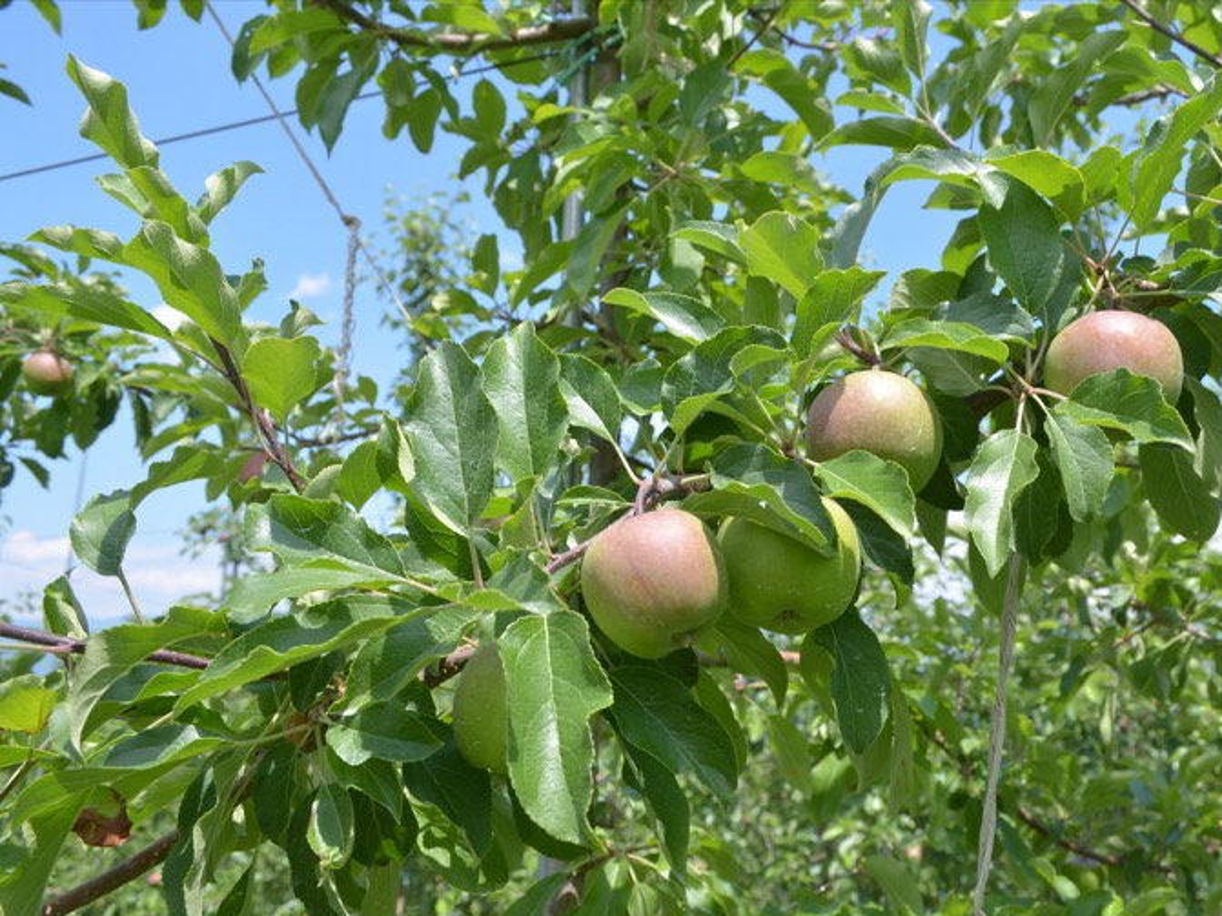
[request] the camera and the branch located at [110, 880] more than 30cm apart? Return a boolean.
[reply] True
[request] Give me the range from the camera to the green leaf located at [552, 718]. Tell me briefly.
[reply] The green leaf located at [552, 718] sits about 57.8cm away.
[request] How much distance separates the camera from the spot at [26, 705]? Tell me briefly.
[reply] Approximately 67.7cm.
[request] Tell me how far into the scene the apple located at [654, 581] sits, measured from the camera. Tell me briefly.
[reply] The apple located at [654, 581] sits about 62.8cm away.
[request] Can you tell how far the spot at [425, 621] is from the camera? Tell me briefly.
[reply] 62.2cm or so.
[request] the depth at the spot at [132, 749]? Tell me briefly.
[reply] Estimated at 63.9cm.
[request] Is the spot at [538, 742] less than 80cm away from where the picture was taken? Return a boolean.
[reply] True
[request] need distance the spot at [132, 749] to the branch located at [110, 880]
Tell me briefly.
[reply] Somewhere around 10.4cm.
